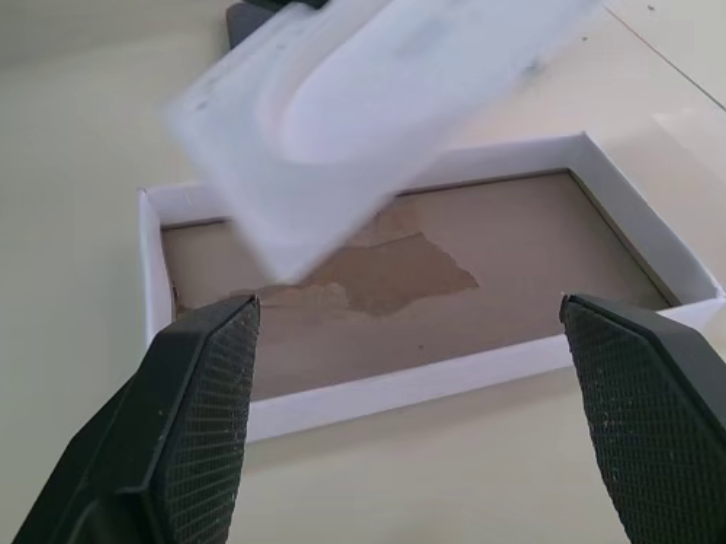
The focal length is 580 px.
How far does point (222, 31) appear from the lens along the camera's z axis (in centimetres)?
31.7

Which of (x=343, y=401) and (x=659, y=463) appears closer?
(x=659, y=463)

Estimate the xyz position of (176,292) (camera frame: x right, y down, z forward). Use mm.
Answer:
(-64, 7, 196)

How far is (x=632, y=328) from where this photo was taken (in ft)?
0.26

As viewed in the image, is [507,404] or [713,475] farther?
[507,404]

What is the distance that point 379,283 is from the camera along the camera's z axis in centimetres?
20.4

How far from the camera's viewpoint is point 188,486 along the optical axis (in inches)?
2.51

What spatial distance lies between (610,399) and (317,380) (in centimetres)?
10.6

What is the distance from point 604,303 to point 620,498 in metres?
0.03

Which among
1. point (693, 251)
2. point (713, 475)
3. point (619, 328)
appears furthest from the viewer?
point (693, 251)

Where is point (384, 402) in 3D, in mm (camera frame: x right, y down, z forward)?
(6, 38, 168)

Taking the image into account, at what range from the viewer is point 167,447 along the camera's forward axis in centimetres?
6.1

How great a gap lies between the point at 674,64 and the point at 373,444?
29.3 cm

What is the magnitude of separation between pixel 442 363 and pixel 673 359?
0.322 ft

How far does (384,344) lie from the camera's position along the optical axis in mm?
187

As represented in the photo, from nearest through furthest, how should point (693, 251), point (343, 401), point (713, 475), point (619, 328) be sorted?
point (713, 475) → point (619, 328) → point (343, 401) → point (693, 251)

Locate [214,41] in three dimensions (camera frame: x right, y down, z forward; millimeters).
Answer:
(-81, -125, 309)

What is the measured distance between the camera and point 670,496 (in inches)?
2.65

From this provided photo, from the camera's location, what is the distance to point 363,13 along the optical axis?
0.595 feet

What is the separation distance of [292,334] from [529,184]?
0.409 ft

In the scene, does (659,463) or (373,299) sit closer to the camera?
(659,463)

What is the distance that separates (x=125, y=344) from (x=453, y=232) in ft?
0.41

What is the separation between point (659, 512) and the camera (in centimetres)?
6.9
